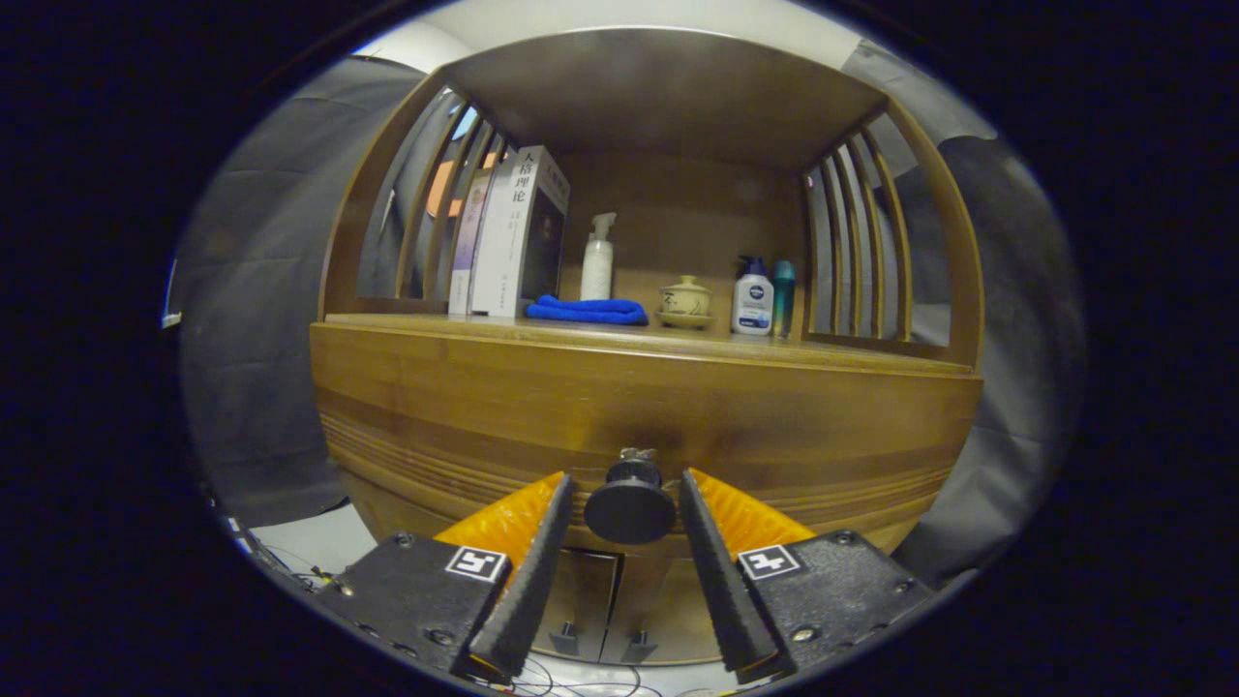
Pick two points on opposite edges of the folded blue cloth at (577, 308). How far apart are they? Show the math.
Physical size ≈ 13.6 cm
Edge pixels: (529, 306), (645, 313)
Size in the image = √((645 - 529)² + (313 - 306)²) = 116 px
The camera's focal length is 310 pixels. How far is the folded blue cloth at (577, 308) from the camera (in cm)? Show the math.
Distance = focal length · physical size / size in the image = 310 · 13.6 / 116 = 36.3 cm
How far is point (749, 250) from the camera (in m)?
0.471
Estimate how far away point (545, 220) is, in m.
0.392
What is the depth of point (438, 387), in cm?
15.0
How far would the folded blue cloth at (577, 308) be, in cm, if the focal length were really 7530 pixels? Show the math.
Distance = focal length · physical size / size in the image = 7530 · 13.6 / 116 = 882.8 cm
